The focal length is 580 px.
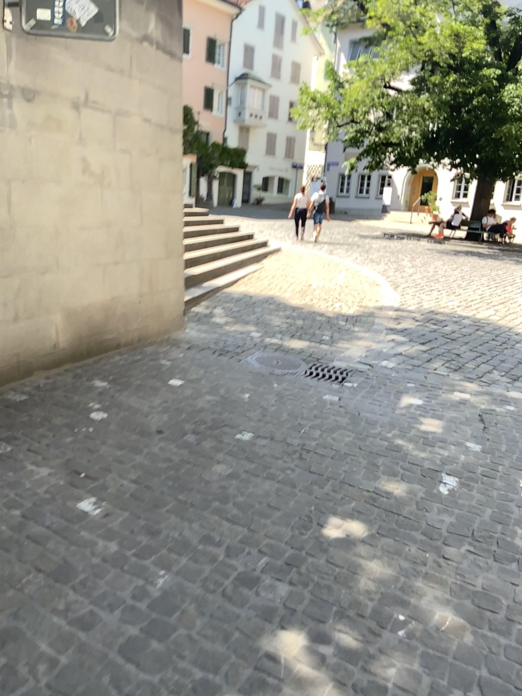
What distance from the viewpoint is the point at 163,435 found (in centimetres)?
328

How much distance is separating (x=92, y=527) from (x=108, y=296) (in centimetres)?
263

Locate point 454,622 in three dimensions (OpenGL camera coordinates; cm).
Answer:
(68, -98, -204)

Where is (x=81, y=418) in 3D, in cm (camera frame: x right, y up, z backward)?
(-106, -43, -338)

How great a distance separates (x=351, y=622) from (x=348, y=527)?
0.59 m

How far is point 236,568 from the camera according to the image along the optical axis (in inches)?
86.9

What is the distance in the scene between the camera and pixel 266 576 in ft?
7.15

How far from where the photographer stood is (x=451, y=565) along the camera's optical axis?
237cm

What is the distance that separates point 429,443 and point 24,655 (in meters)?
2.55

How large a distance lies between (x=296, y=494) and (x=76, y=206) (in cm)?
268

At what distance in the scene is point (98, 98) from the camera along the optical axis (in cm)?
426

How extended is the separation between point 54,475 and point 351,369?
9.40 ft

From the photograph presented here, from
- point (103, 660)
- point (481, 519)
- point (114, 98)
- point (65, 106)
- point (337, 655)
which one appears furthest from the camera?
point (114, 98)

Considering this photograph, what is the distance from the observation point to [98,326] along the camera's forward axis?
457cm

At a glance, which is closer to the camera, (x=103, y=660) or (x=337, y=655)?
(x=103, y=660)

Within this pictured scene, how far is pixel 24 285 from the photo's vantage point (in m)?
3.82

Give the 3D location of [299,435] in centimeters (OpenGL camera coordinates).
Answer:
(22, -54, -352)

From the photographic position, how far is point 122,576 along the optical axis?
2088 mm

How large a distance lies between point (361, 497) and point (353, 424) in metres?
0.97

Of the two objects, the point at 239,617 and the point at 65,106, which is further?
the point at 65,106

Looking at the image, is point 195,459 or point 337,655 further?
point 195,459

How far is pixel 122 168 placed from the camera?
15.3 feet

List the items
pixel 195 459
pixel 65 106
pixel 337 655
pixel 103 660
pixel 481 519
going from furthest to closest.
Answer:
pixel 65 106 > pixel 195 459 > pixel 481 519 > pixel 337 655 > pixel 103 660
